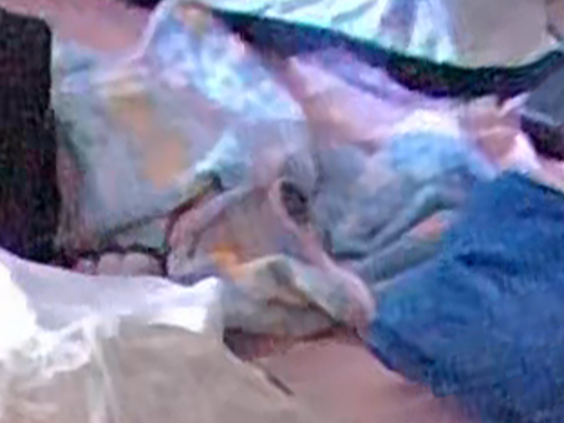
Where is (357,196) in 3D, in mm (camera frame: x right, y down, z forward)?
(66, -14, 1191)

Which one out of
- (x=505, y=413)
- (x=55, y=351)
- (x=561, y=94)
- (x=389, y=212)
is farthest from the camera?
(x=561, y=94)

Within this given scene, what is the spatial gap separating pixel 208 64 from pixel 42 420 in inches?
26.53

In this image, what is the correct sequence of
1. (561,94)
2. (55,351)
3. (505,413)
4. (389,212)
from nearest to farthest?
(55,351), (505,413), (389,212), (561,94)

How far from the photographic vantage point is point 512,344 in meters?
1.03

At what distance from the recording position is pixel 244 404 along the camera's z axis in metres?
0.91

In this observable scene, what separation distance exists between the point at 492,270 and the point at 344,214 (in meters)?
0.16

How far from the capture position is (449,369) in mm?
1033

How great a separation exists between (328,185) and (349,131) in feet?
0.47

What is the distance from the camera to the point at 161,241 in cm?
113.7

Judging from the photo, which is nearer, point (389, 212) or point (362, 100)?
point (389, 212)

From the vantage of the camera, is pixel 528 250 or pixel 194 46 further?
pixel 194 46

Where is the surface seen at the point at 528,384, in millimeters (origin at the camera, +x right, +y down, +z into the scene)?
(188, 132, 1019)

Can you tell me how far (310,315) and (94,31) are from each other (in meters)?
0.72

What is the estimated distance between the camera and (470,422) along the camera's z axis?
101.7cm

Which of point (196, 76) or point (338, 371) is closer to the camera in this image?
point (338, 371)

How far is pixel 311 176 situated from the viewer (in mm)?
1195

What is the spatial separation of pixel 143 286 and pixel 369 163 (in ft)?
0.93

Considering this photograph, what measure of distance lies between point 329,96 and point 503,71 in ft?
0.58

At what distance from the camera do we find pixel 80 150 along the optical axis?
4.146 feet

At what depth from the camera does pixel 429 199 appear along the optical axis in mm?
1185

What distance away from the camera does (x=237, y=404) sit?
0.91 metres

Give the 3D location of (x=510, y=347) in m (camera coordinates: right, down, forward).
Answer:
(0.176, 0.105, 1.030)
